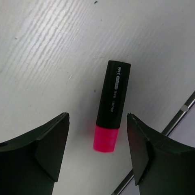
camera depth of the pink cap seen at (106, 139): 17.9 centimetres
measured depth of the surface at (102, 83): 17.6 centimetres
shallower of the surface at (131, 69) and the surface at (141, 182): the surface at (141, 182)
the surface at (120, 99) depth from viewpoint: 16.9 centimetres
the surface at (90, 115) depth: 18.7 centimetres
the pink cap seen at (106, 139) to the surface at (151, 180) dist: 10.8 centimetres
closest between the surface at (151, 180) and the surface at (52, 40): the surface at (151, 180)
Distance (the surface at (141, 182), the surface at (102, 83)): 11.0 centimetres
